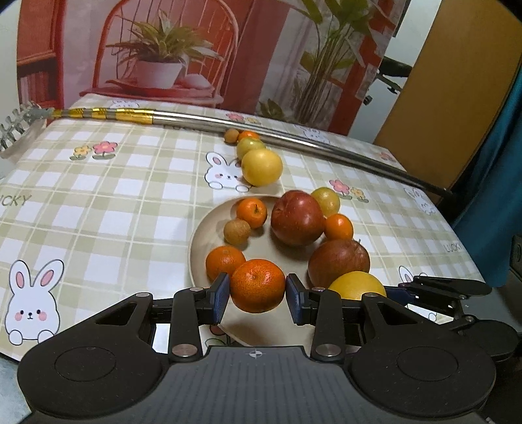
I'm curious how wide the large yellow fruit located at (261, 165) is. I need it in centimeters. about 5.7cm
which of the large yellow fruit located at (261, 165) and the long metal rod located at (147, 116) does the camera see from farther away the long metal rod
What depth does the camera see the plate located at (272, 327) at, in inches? about 8.1in
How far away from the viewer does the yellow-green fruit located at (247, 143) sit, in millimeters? about 364mm
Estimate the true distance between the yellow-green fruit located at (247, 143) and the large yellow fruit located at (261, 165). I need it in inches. about 2.5in
